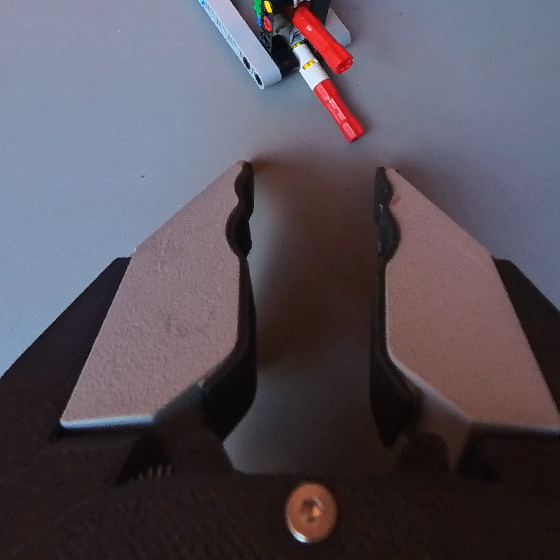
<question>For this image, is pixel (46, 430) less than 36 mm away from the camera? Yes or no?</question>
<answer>no</answer>
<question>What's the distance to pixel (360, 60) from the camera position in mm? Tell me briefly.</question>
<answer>Depth: 158 mm.</answer>
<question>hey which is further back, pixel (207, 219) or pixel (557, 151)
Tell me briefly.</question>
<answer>I'd go with pixel (557, 151).</answer>
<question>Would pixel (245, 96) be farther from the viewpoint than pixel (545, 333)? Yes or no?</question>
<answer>yes</answer>
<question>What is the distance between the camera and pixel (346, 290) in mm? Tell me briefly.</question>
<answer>Maybe 150 mm.</answer>
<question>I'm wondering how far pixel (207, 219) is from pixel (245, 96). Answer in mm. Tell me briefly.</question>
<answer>Just about 73 mm.</answer>
